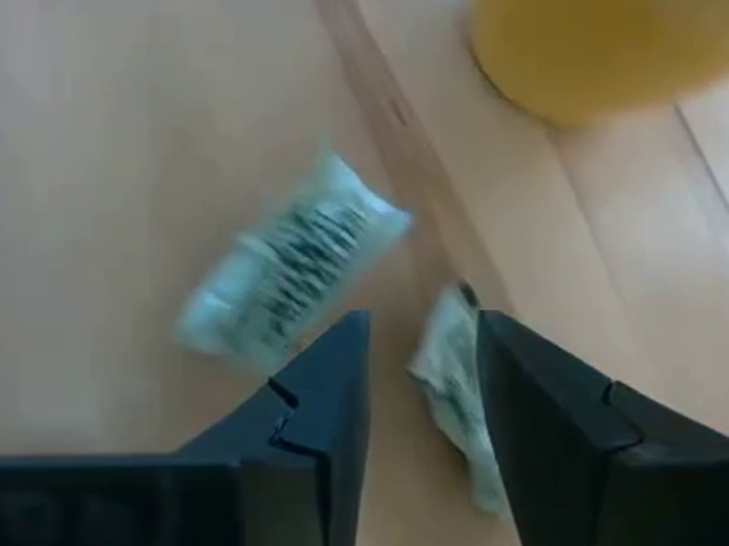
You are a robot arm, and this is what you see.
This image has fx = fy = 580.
1. how much sideways and how much vertical for the gripper to target the crumpled sachet at pixel (449, 391)
I need it in m. Reply in plain English.
0.005 metres right and 0.021 metres down, then it's aligned.
2. How far is it, along the gripper's heading, from the fingertips to the crumpled sachet at pixel (449, 391), in m? Reply in plain English.
About 0.013 metres along the axis.
